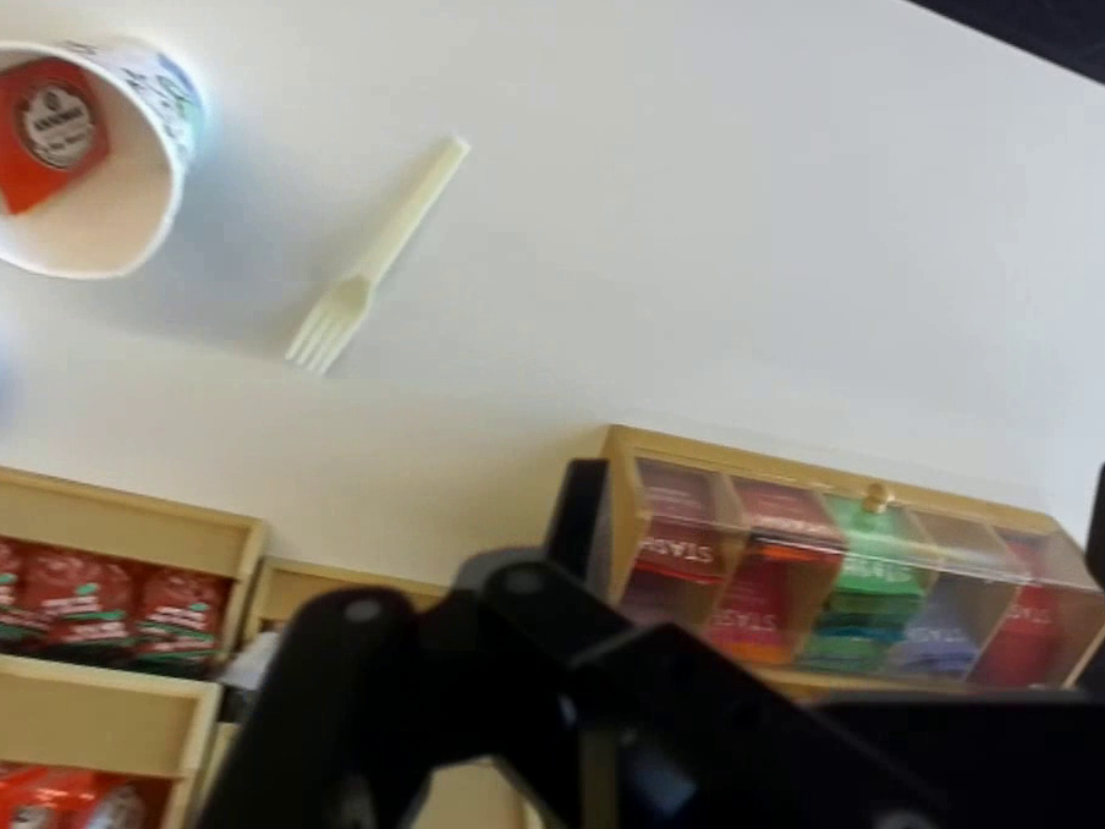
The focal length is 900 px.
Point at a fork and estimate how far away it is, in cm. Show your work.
Pixel: (383, 248)
Edges: (300, 366), (464, 141)
Apparent size = √((464 - 300)² + (366 - 141)²) = 278 px
Actual size ≈ 15.4 cm
Depth = focal length · actual size / apparent size = 900 · 15.4 / 278 = 49.9 cm
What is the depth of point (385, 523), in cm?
56.3
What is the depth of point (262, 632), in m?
0.500
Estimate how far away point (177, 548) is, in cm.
50.8
